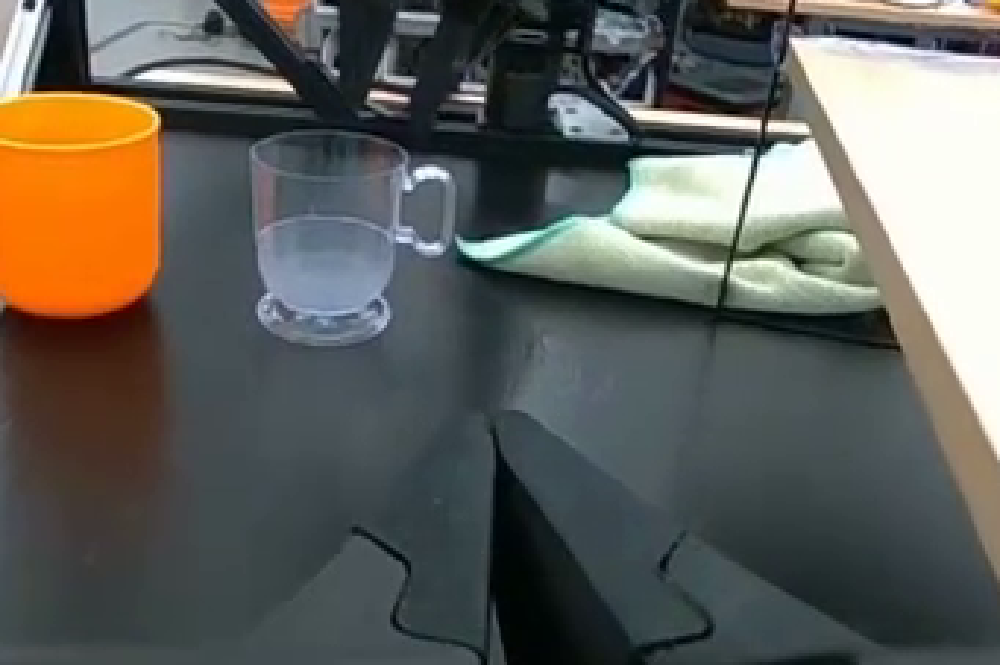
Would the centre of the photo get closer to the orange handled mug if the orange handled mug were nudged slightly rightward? yes
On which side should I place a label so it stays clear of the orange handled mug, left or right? right
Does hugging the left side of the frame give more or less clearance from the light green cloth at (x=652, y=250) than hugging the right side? more
